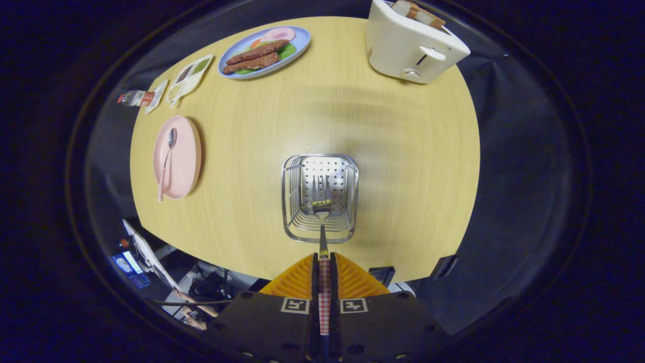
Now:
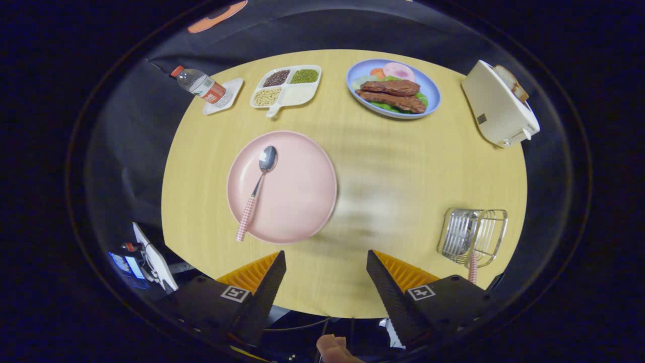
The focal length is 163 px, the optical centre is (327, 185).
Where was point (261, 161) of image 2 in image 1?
[168, 140]
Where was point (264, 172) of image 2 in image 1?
[170, 148]
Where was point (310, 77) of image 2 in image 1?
[203, 66]
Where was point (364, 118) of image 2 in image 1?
[230, 86]
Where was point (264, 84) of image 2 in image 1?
[176, 81]
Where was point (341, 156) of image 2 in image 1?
[208, 123]
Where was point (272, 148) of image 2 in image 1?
[174, 129]
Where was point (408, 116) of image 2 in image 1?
[258, 73]
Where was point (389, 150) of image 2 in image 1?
[242, 108]
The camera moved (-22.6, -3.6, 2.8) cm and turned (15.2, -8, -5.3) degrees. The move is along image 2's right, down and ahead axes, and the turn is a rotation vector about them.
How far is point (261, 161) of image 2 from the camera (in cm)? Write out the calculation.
Same point in image 1: (168, 140)
Lens distortion: too large to triangulate
Depth ~ 29.1 cm
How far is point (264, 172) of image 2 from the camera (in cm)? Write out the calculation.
Same point in image 1: (170, 148)
Lens distortion: too large to triangulate
Depth ~ 28.9 cm
